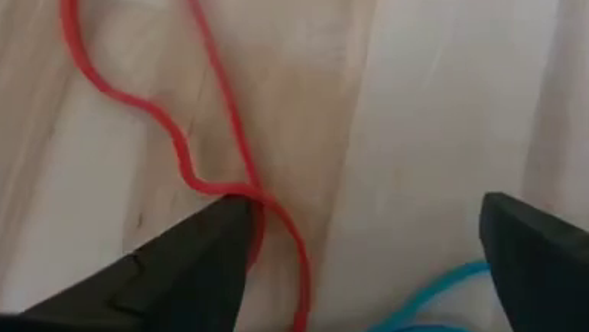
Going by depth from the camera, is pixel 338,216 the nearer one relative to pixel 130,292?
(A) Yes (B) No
B

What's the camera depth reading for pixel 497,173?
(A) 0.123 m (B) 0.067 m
A

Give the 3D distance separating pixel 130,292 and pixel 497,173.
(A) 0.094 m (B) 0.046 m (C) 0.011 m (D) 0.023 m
A

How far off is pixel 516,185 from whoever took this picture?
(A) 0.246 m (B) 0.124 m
B

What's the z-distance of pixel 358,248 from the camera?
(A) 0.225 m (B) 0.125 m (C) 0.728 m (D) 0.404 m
B

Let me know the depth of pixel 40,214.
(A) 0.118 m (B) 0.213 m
A

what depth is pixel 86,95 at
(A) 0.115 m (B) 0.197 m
A

